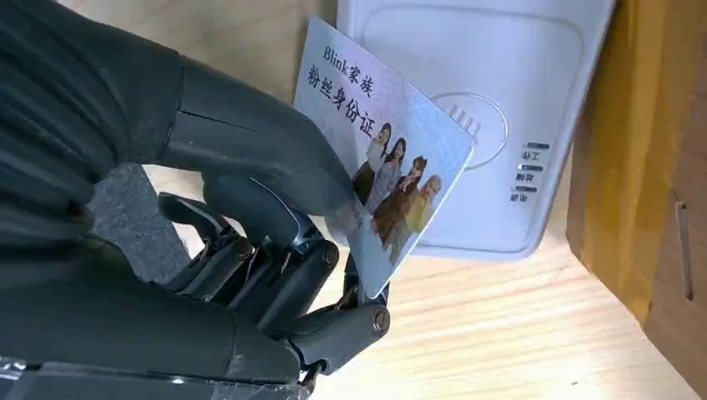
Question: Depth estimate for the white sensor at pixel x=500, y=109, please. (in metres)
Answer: Approximately 0.156 m.

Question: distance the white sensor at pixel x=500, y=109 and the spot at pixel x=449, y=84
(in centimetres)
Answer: Around 2.5 cm.

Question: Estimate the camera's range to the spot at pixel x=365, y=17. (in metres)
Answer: Around 0.146 m.

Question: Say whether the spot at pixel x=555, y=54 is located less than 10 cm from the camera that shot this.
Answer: Nope

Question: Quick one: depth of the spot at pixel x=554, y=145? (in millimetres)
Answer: 160 mm or so.

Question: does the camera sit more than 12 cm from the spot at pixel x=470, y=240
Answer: Yep

